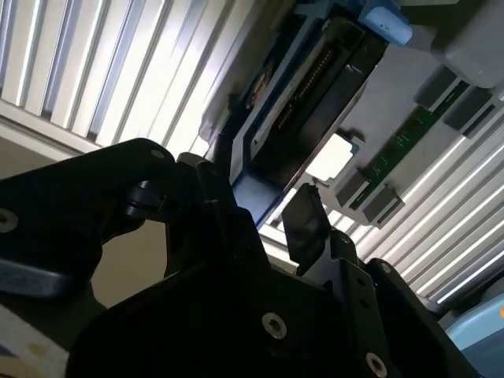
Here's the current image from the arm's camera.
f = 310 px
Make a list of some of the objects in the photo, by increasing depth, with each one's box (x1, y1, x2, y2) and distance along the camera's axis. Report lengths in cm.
1. light blue plastic object: [337, 0, 413, 46], 9.1 cm
2. green circuit board: [350, 81, 469, 210], 25.4 cm
3. light blue plastic object: [447, 294, 504, 350], 36.2 cm

